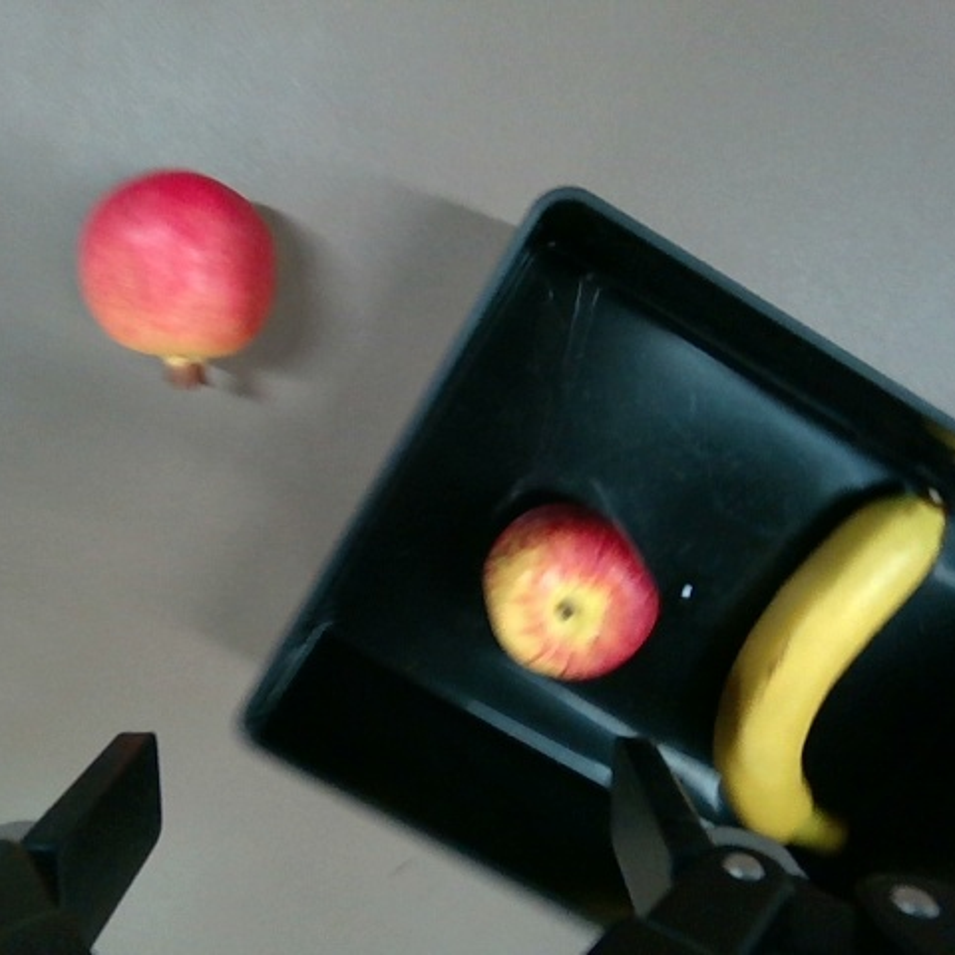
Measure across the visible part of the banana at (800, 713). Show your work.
Actual span ≈ 17.1 cm
Edge pixels: (761, 833), (870, 502)
Span in the image = √((870 - 761)² + (833 - 502)²) = 348 px
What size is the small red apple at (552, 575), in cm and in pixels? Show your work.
Actual span ≈ 7.4 cm
Edge pixels: (514, 522), (617, 666)
Span in the image = √((617 - 514)² + (666 - 522)²) = 177 px
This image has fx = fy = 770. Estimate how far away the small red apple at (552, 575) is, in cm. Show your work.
Depth = focal length · actual span / span in the image = 770 · 7.4 / 177 = 32.2 cm
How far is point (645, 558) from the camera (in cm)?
37.9
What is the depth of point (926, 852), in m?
0.361
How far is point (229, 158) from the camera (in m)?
0.346
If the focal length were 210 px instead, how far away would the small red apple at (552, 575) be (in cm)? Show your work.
Depth = focal length · actual span / span in the image = 210 · 7.4 / 177 = 8.8 cm
